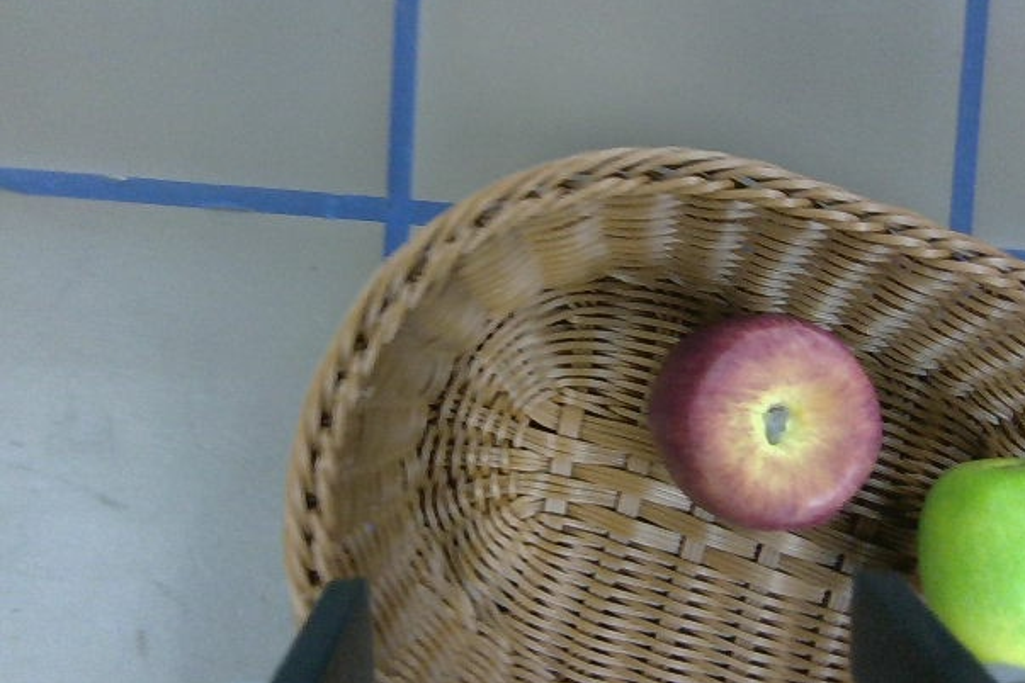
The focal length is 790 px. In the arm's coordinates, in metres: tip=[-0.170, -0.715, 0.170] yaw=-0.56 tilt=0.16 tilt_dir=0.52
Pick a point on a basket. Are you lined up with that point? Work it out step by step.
Basket: pixel (478, 469)
Spot straight below the gripper: (553, 475)
Gap right in the picture ~ -0.029 m
Gap up in the picture ~ 0.003 m
Picture right, in the arm's axes = (cos(yaw), sin(yaw)) = (cos(-0.56), sin(-0.56)) = (0.847, -0.531)
Picture up, in the arm's axes = (-sin(yaw), cos(yaw)) = (0.531, 0.847)
Move = gap right * picture right + gap up * picture up = -0.029 * (0.847, -0.531) + 0.003 * (0.531, 0.847) = (-0.023, 0.018) m
New position = tip + move = (-0.170, -0.715) + (-0.023, 0.018) = (-0.193, -0.697) m
Distance to move = sqrt((-0.023)**2 + 0.018**2) = 0.029 m
Lined up (within 0.02 m)? 0.029 >= 0.02, so no
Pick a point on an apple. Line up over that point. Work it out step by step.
Apple: pixel (765, 405)
Spot straight below the gripper: (553, 475)
Gap right in the picture ~ 0.064 m
Gap up in the picture ~ 0.030 m
Picture right, in the arm's axes = (cos(yaw), sin(yaw)) = (cos(-0.56), sin(-0.56)) = (0.847, -0.531)
Picture up, in the arm's axes = (-sin(yaw), cos(yaw)) = (0.531, 0.847)
Move = gap right * picture right + gap up * picture up = 0.064 * (0.847, -0.531) + 0.030 * (0.531, 0.847) = (0.070, -0.009) m
New position = tip + move = (-0.170, -0.715) + (0.070, -0.009) = (-0.100, -0.724) m
Distance to move = sqrt(0.070**2 + (-0.009)**2) = 0.071 m
Lined up before the move (within 0.02 m)? 0.071 >= 0.02, so no
